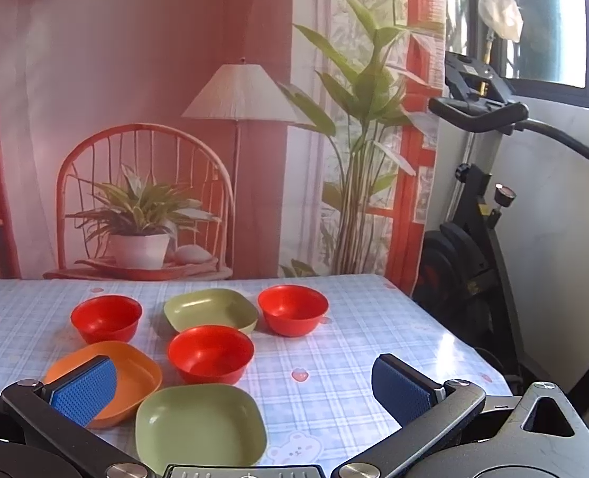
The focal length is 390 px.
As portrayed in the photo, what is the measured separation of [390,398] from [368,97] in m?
0.85

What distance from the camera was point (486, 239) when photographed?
36.33 inches

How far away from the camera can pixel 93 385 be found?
104 millimetres

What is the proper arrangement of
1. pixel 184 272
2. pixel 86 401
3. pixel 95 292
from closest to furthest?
pixel 86 401 → pixel 95 292 → pixel 184 272

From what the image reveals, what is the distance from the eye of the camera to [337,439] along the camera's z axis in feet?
1.46

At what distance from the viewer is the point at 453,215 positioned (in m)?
1.13

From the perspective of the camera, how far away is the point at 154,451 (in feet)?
1.25

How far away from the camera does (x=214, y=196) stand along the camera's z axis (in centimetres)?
87.9

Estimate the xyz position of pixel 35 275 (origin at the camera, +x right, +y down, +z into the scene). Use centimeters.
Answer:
(-64.3, 8.4, 83.7)

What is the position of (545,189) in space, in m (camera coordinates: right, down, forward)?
(0.768, -0.161, 1.021)

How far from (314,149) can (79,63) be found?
0.56 m

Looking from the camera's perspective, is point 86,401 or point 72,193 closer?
point 86,401

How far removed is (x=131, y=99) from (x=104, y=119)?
7.3cm

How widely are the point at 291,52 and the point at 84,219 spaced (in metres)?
0.60

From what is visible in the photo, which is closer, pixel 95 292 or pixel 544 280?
pixel 95 292

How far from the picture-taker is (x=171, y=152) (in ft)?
2.68

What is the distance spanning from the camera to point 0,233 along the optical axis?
0.78 metres
